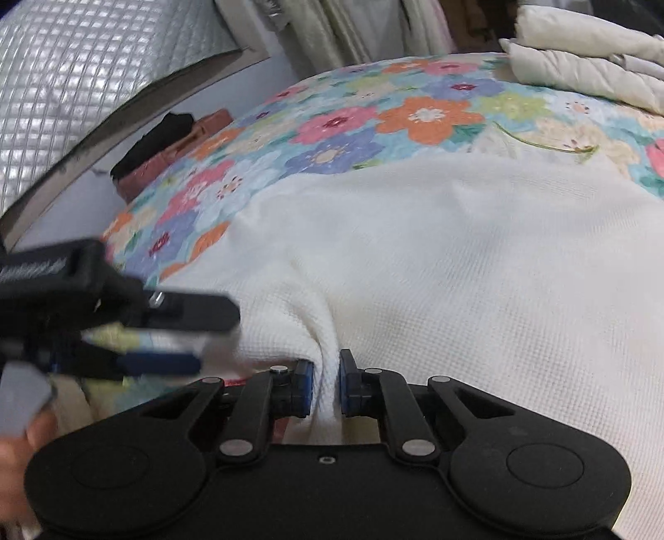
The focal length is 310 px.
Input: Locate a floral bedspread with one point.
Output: [374, 108]
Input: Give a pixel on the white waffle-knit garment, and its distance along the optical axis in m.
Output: [457, 258], 0.17 metres
